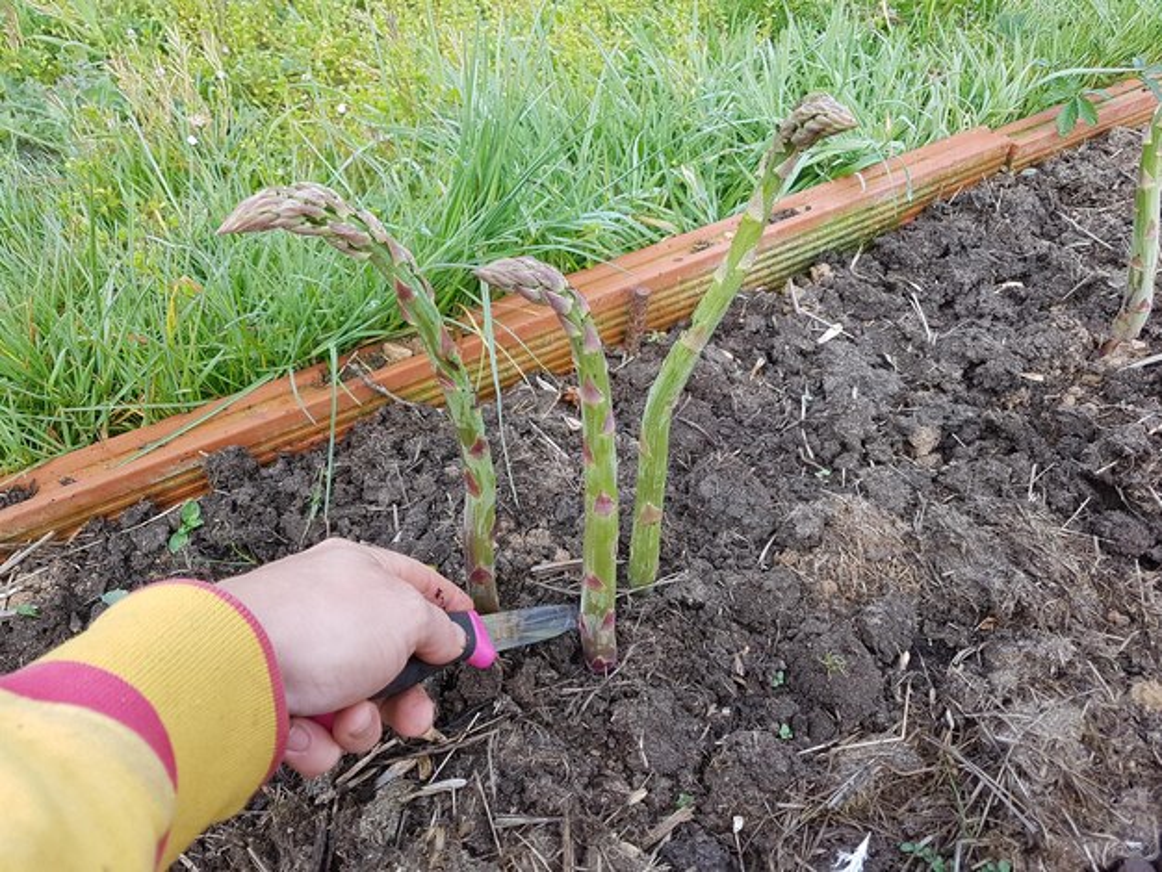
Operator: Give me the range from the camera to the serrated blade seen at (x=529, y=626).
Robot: Approx. 631 millimetres.
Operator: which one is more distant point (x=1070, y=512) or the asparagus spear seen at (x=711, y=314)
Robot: Point (x=1070, y=512).
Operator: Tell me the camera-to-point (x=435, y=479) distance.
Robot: Approx. 723 millimetres.
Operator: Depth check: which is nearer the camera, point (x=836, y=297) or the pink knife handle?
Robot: The pink knife handle.
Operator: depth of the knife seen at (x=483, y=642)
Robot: Approx. 584 millimetres.
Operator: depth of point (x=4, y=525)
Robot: Approx. 691 millimetres.
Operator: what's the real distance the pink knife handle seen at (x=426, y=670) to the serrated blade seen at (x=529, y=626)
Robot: Approx. 74 millimetres.
